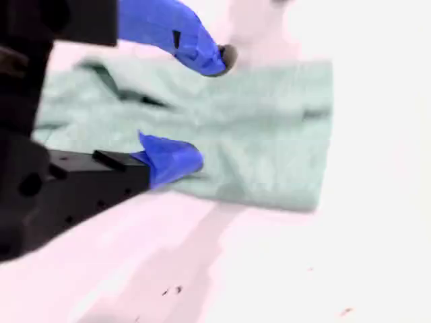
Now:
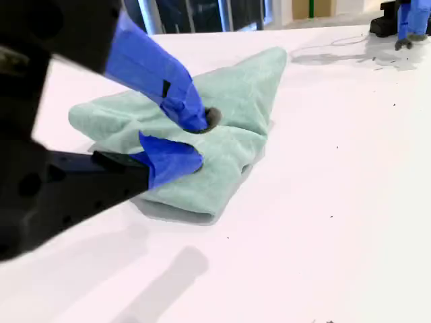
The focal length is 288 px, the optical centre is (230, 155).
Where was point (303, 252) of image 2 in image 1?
[170, 226]
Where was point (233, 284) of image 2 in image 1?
[116, 263]
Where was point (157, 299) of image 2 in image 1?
[59, 286]
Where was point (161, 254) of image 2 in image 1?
[58, 248]
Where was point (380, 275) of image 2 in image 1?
[221, 235]
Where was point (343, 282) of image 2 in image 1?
[195, 245]
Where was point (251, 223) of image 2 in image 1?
[132, 207]
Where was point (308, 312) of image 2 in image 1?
[168, 273]
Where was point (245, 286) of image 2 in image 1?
[125, 263]
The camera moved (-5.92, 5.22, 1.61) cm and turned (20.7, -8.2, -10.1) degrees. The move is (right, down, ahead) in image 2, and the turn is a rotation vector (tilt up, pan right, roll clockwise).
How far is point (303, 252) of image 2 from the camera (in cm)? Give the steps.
Match in image 1: (170, 226)
Lens distortion: too large to triangulate
Depth ≈ 13.6 cm
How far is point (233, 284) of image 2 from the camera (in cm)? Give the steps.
Match in image 1: (116, 263)
Lens distortion: too large to triangulate
Depth ≈ 12.7 cm
